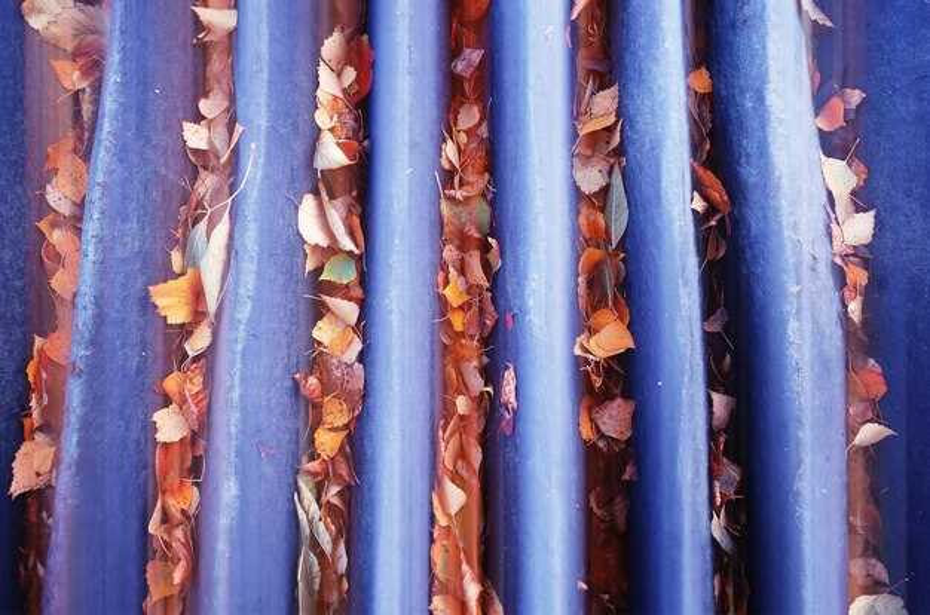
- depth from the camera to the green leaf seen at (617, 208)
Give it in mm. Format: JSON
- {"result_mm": 602}
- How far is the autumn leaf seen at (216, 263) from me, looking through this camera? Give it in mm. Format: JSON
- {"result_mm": 573}
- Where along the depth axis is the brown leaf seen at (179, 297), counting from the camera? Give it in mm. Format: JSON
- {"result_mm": 581}
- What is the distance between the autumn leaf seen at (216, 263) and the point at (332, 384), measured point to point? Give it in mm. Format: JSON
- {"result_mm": 110}
